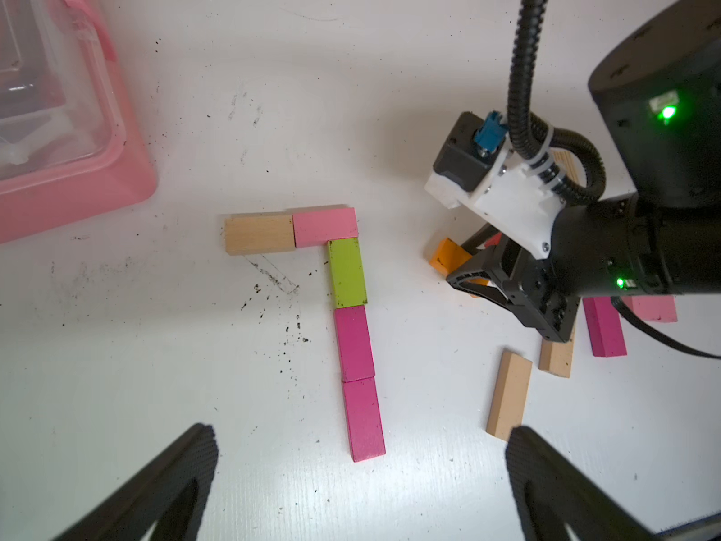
- point (429, 421) camera depth (cm): 27.8
- straight-line distance point (51, 279) to point (113, 481) (cm): 15.8
- depth reading for point (113, 481) (cm): 23.0
- estimated depth of point (438, 82) (cm): 35.8
- point (438, 82) / point (121, 388) distance (cm): 42.8
- more distant: point (51, 279) or point (206, 57): point (206, 57)
- point (288, 523) distance from lens (cm): 24.3
- depth to point (121, 388) (cm): 24.2
